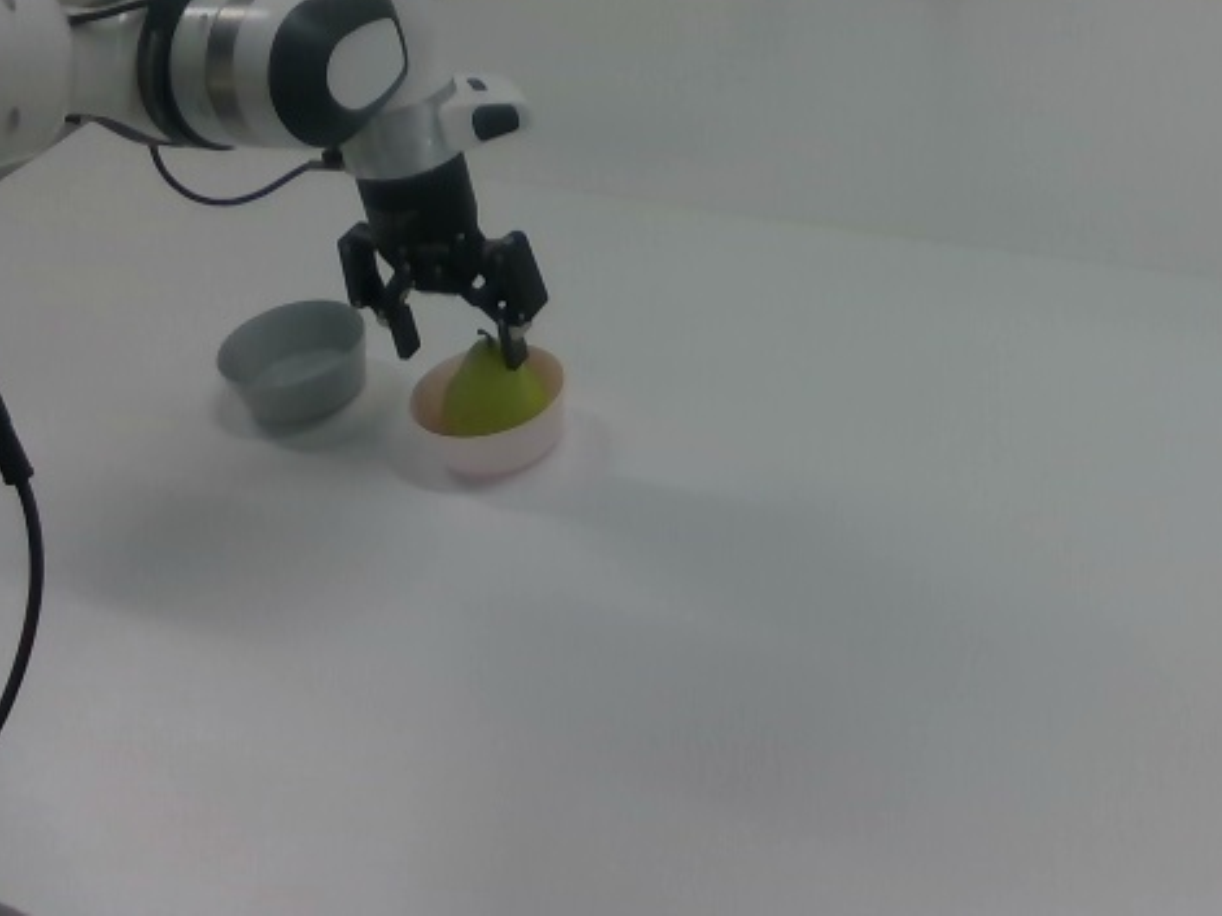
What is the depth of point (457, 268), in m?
1.095
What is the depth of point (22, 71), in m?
0.711
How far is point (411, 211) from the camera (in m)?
1.053
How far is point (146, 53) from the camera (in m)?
0.934
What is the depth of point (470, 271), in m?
1.095
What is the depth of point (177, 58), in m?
0.924
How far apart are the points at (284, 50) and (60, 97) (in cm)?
17.9
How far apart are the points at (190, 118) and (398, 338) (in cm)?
26.9
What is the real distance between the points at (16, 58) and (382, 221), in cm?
37.0
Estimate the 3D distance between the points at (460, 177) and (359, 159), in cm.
7.3
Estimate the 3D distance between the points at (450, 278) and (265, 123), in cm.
21.2
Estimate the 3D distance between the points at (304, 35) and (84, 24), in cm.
12.7
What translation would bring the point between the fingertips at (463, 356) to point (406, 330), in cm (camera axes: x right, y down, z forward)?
-4.3, -1.9, 0.6
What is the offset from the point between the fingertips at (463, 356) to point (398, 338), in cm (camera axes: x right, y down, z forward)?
-4.7, -1.3, -0.1
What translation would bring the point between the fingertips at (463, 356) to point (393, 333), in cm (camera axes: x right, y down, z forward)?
-5.1, -1.7, -0.2
